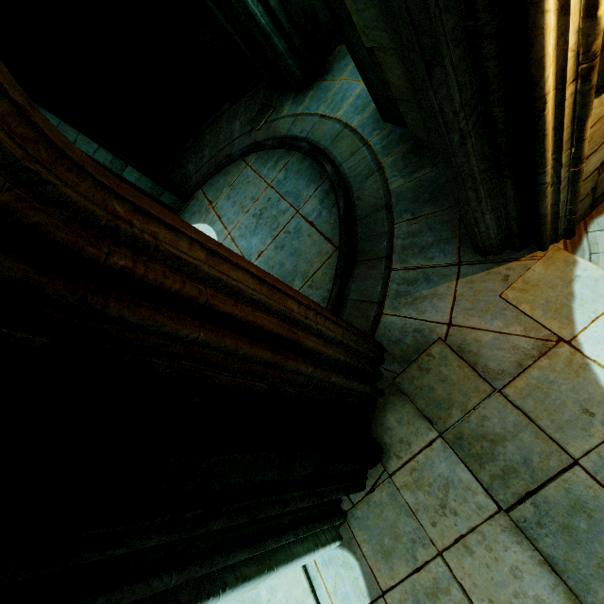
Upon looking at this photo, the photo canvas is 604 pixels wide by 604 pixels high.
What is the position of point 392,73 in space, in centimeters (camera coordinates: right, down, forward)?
(121, -306, 404)

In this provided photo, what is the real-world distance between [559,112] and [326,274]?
367 cm

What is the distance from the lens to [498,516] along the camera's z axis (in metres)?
2.91

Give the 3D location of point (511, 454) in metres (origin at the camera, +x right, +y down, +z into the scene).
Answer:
(2.10, 1.52, 3.01)

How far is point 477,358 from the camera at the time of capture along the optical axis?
3.49m

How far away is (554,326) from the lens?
10.3 feet

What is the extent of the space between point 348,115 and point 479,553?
24.3 feet

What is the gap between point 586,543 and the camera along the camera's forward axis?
2.51m

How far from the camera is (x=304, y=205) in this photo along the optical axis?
6.45m

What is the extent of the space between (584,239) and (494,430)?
2.29 metres

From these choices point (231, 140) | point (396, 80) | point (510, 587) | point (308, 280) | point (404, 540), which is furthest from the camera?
point (231, 140)

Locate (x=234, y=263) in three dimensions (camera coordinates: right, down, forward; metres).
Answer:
(-0.48, -0.27, 2.14)

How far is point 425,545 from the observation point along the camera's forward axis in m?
3.18

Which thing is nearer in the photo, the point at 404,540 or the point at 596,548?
the point at 596,548

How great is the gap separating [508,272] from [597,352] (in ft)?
3.83

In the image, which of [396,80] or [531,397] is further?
[396,80]

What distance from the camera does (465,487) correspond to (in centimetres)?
312

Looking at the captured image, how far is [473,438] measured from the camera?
10.6ft

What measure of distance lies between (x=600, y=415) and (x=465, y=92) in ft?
9.80

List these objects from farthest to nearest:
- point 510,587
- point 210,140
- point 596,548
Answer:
point 210,140 → point 510,587 → point 596,548

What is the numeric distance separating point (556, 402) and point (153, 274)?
3694 mm

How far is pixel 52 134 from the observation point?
133 cm

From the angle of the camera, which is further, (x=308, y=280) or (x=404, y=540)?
(x=308, y=280)
